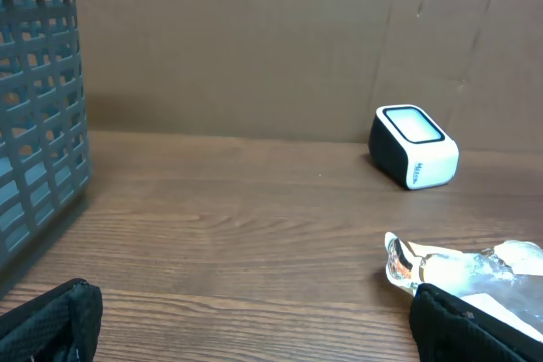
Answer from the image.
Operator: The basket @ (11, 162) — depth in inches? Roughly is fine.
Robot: 10 inches
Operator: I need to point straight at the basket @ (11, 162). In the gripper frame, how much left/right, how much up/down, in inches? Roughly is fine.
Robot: 8 inches left and 1 inch down
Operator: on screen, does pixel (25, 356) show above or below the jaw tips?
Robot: below
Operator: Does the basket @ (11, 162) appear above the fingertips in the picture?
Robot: yes
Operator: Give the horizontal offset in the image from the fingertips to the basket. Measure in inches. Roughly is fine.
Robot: 8 inches left
